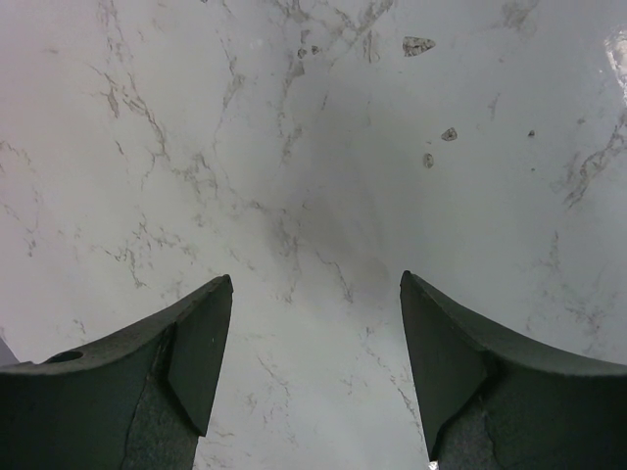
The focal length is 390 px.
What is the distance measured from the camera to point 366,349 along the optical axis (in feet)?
0.609

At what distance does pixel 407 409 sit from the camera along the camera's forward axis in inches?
7.51

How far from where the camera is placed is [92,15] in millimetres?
172

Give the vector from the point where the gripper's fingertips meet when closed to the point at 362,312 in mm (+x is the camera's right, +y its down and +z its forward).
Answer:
(22, 17, 30)

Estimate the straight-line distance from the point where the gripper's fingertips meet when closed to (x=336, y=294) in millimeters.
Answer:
34

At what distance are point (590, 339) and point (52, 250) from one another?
28.7cm

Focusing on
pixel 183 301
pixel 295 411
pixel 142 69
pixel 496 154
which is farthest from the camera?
pixel 295 411

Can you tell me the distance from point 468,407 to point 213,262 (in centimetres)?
14.7

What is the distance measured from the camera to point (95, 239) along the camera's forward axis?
220 millimetres

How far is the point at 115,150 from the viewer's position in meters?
0.194

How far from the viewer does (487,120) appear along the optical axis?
136mm

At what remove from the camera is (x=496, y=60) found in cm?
12.9

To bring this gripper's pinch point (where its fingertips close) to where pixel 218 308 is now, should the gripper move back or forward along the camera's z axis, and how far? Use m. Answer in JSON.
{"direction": "back", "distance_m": 0.020}

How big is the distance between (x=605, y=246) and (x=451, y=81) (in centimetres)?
8.2

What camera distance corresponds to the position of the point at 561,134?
0.130 metres

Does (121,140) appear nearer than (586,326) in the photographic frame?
No

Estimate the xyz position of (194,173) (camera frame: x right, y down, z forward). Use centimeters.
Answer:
(-6.0, -3.0, 18.3)

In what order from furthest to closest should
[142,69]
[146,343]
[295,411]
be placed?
[295,411], [142,69], [146,343]

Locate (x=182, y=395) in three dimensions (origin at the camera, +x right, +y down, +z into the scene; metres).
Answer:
(-0.034, 0.040, 0.095)

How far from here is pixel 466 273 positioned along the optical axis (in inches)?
6.20

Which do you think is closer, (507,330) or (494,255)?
(507,330)

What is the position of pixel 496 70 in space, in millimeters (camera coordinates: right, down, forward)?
(61, -57, 130)

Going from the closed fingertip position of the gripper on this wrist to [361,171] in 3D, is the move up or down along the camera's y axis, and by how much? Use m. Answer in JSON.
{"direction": "up", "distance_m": 0.045}

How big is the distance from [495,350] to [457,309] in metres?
0.029

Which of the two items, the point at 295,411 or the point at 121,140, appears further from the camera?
the point at 295,411

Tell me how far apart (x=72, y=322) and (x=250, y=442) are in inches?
5.60

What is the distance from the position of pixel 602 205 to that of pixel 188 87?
0.170 metres
